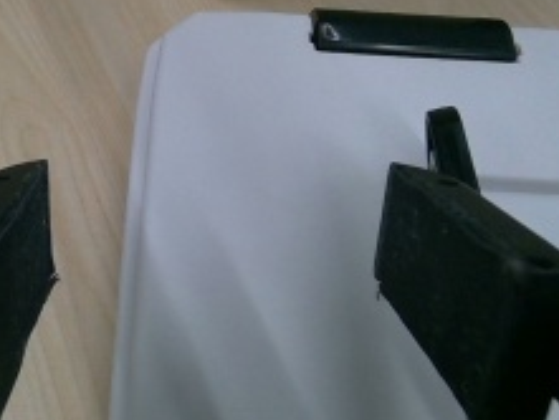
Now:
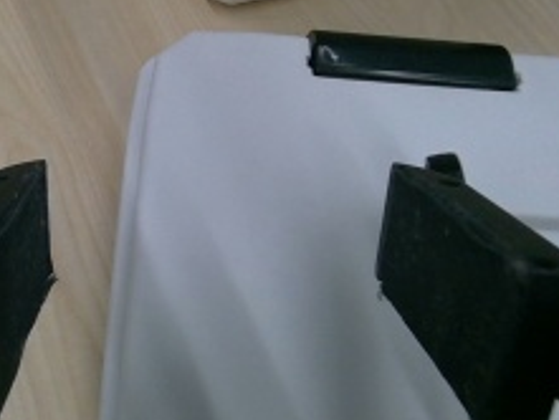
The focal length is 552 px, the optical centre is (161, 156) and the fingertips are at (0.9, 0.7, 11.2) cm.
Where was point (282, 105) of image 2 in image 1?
[284, 83]
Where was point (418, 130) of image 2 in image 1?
[420, 102]
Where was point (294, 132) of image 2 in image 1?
[298, 107]
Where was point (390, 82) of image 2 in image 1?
[393, 56]
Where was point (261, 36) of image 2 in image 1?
[264, 15]
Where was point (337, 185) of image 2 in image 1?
[339, 167]
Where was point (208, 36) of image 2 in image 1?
[212, 16]
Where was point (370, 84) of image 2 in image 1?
[372, 59]
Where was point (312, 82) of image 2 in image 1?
[314, 58]
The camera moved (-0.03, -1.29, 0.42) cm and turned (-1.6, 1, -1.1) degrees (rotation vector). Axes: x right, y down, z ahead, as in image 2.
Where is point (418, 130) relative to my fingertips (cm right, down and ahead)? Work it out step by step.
Same point in image 1: (420, 102)
Lens distortion: small
Corrected for the turn = (420, 102) rotated by (1.6, -1, 1.1) degrees = (410, 92)
Shift in y = 92 - 130 = -38 px
Pixels from centre = 92 - 156 = -64 px
Depth = (focal length × move down - pixels from centre × move ahead) / shift = (552 × (-1.29) - (-64) × 0.42) / (-38) = (-712.08 - (-26.88)) / (-38) = -685.2 / (-38) = 18.0 cm
Right of the camera = (x - centre x) × depth / focal length = (418 - 161) × 18.0 / 552 = 8.4 cm
Down from the camera = (y - centre y) × depth / focal length = (130 - 156) × 18.0 / 552 = -0.8 cm
From the fingertips = (right, down, depth) - fingertips = (8.4, -0.8, 18.0) - (0.9, 0.7, 11.2) = (7.5, -1.5, 6.8) cm
If I closed now, would that point be between the fingertips? no
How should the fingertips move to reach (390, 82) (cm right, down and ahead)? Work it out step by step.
Same point in image 1: (393, 56)
Lens distortion: small
Corrected for the turn = (393, 56) rotated by (1.6, -1, 1.1) degrees = (385, 45)
Shift in y = 45 - 82 = -37 px
Pixels from centre = 45 - 156 = -111 px
Depth = (focal length × move down - pixels from centre × move ahead) / shift = (552 × (-1.29) - (-111) × 0.42) / (-37) = (-712.08 - (-46.62)) / (-37) = -665.46 / (-37) = 18.0 cm
Right of the camera = (x - centre x) × depth / focal length = (390 - 161) × 18.0 / 552 = 7.5 cm
Down from the camera = (y - centre y) × depth / focal length = (82 - 156) × 18.0 / 552 = -2.4 cm
From the fingertips = (right, down, depth) - fingertips = (7.5, -2.4, 18.0) - (0.9, 0.7, 11.2) = (6.6, -3.1, 6.8) cm
If I closed now, would that point be between the fingertips? no
